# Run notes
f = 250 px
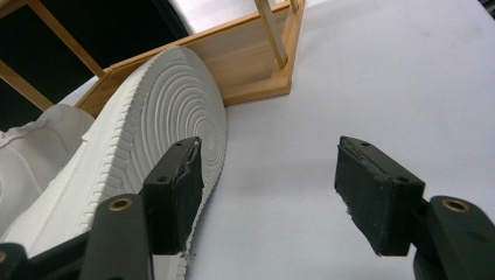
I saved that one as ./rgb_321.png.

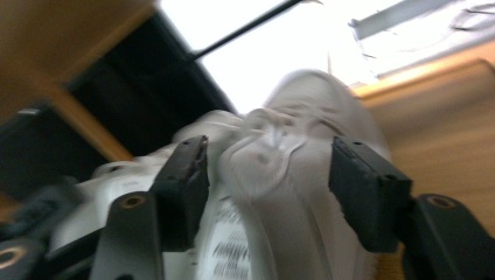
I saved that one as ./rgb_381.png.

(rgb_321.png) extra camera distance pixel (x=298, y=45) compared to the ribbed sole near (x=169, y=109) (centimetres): 14.3
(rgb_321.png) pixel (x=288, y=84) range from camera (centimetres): 26.3
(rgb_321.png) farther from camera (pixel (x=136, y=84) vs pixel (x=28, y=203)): pixel (x=28, y=203)
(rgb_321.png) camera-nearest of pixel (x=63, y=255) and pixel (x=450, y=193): pixel (x=63, y=255)
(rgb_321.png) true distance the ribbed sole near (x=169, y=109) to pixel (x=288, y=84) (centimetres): 13.6
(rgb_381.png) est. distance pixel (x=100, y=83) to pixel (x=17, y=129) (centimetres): 45.3
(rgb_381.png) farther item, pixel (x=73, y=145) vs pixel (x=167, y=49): pixel (x=167, y=49)
